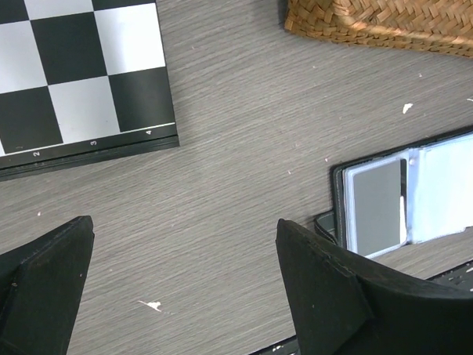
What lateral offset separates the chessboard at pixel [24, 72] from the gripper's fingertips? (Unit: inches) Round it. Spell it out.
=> four inches left
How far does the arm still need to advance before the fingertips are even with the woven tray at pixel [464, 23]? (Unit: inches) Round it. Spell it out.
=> eight inches
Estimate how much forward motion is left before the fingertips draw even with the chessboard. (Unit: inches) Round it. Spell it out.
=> four inches
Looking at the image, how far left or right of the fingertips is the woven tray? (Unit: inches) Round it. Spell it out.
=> nine inches right
